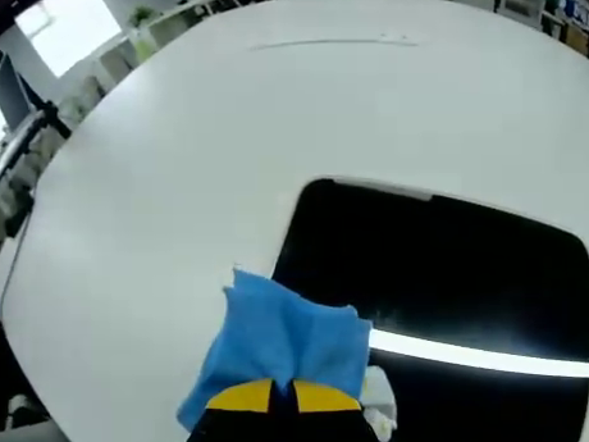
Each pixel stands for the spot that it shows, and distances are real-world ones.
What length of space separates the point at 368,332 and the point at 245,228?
110 millimetres

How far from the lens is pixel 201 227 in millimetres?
196

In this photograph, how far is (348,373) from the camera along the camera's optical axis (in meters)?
0.102

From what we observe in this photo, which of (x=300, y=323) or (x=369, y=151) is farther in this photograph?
(x=369, y=151)

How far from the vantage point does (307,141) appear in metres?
0.223

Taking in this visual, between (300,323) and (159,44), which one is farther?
(159,44)

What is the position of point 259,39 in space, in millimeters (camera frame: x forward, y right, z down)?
(443, -58, -363)

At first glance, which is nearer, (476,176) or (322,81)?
(476,176)

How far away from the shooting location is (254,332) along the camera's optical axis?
11.4cm

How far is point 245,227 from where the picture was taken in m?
0.186

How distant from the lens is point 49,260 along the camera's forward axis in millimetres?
236

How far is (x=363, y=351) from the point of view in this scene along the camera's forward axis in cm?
10.6

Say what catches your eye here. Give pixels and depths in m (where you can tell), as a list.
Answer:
- blue cleaning cloth (279, 338): 0.111 m
- mirror (461, 294)

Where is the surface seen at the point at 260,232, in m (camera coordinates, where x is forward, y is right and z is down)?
(0.181, -0.023, 0.008)

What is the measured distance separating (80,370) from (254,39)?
587 mm

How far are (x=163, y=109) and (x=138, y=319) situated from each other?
0.317 metres

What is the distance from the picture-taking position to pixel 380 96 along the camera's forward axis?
0.799 feet

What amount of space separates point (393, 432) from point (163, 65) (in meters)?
0.745
